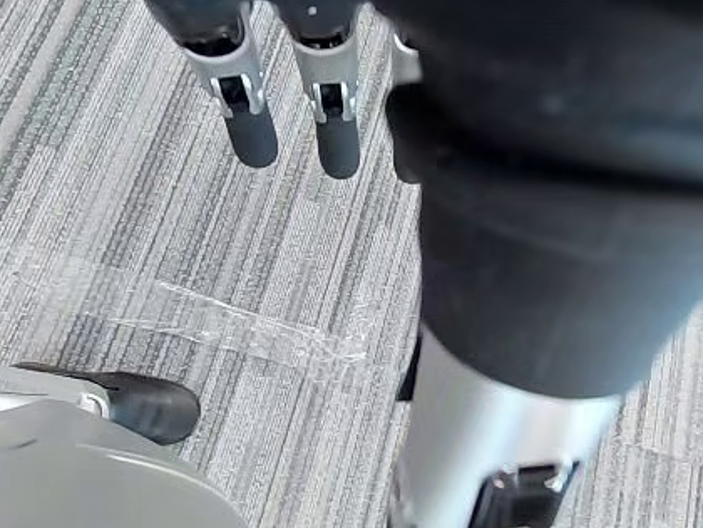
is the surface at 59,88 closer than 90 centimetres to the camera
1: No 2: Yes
2
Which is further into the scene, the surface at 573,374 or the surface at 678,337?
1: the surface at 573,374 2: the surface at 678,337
2
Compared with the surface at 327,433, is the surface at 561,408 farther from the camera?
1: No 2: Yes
1
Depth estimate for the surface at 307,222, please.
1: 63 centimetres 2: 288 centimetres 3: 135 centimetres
1
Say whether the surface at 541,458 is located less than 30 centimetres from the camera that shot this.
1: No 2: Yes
2
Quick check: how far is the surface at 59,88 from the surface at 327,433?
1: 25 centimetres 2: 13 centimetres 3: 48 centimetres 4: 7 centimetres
3
